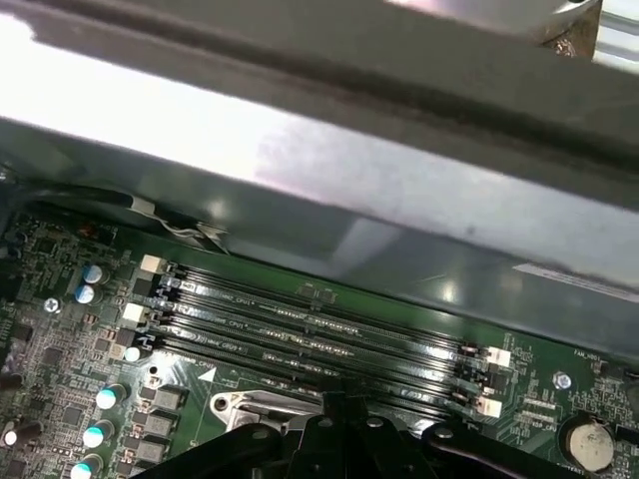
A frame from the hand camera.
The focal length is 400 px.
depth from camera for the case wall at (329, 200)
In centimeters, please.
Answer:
About 3.3 centimeters from the camera.
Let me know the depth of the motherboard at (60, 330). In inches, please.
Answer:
The depth is 6.8 inches.
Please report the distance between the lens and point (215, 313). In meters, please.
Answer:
About 0.176 meters.
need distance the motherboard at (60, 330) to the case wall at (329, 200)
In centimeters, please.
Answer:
About 18.6 centimeters, straight-line.
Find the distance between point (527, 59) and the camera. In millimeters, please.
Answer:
34 millimeters or so.
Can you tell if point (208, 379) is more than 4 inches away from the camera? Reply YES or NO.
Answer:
YES
